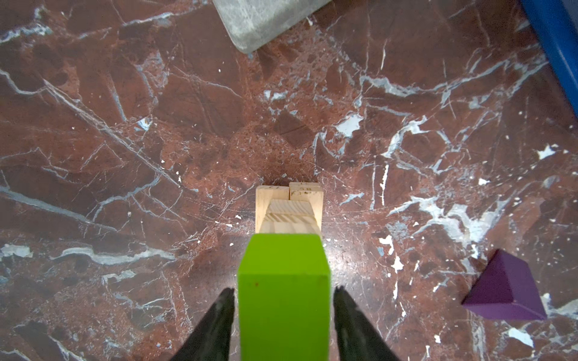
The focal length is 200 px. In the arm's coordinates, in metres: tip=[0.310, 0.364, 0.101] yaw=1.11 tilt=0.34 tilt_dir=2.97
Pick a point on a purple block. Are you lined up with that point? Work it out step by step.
Purple block: pixel (502, 296)
Spot straight below the gripper: (278, 298)
Gap right in the image: about 0.170 m
Gap up in the image: about -0.044 m
Image right, in the arm's axes = (cos(yaw), sin(yaw)) = (cos(1.11), sin(1.11)) = (0.445, 0.896)
Image up, in the arm's axes = (-sin(yaw), cos(yaw)) = (-0.896, 0.445)
Move = gap right * image right + gap up * image up = 0.170 * (0.445, 0.896) + (-0.044) * (-0.896, 0.445) = (0.115, 0.133) m
New position = tip + move = (0.310, 0.364) + (0.115, 0.133) = (0.425, 0.497) m
Length of the move = sqrt(0.115^2 + 0.133^2) = 0.176 m
Lined up (within 0.02 m)? 0.176 >= 0.02, so no
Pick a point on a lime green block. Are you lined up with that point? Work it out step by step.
Lime green block: pixel (284, 277)
Spot straight below the gripper: (278, 298)
Gap right in the image: about 0.004 m
Gap up in the image: about 0.028 m
Image right, in the arm's axes = (cos(yaw), sin(yaw)) = (cos(1.11), sin(1.11)) = (0.445, 0.896)
Image up, in the arm's axes = (-sin(yaw), cos(yaw)) = (-0.896, 0.445)
Move = gap right * image right + gap up * image up = 0.004 * (0.445, 0.896) + 0.028 * (-0.896, 0.445) = (-0.023, 0.016) m
New position = tip + move = (0.310, 0.364) + (-0.023, 0.016) = (0.287, 0.380) m
Length of the move = sqrt((-0.023)^2 + 0.016^2) = 0.028 m
Lined up (within 0.02 m)? 0.028 >= 0.02, so no
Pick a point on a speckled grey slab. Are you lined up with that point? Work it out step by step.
Speckled grey slab: pixel (256, 20)
Spot straight below the gripper: (278, 298)
Gap right in the image: about -0.019 m
Gap up in the image: about 0.140 m
Image right, in the arm's axes = (cos(yaw), sin(yaw)) = (cos(1.11), sin(1.11)) = (0.445, 0.896)
Image up, in the arm's axes = (-sin(yaw), cos(yaw)) = (-0.896, 0.445)
Move = gap right * image right + gap up * image up = -0.019 * (0.445, 0.896) + 0.140 * (-0.896, 0.445) = (-0.134, 0.045) m
New position = tip + move = (0.310, 0.364) + (-0.134, 0.045) = (0.176, 0.409) m
Length of the move = sqrt((-0.134)^2 + 0.045^2) = 0.141 m
Lined up (within 0.02 m)? 0.141 >= 0.02, so no
